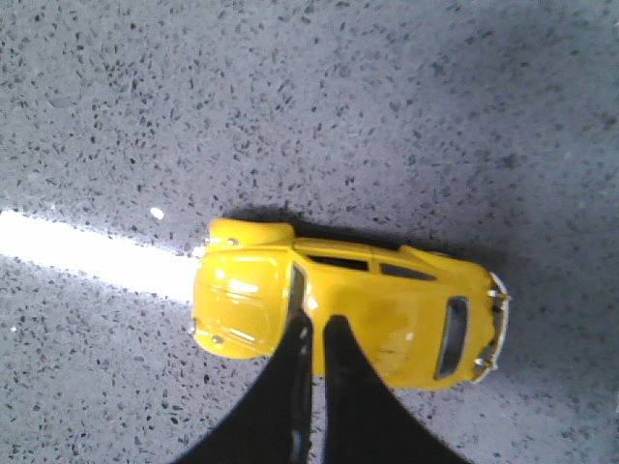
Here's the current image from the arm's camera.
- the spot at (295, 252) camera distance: 15 cm
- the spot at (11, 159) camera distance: 18 cm
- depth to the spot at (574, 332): 18 cm
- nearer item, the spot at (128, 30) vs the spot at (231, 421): The spot at (231, 421)
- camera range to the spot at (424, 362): 15 cm
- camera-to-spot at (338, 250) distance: 15 cm
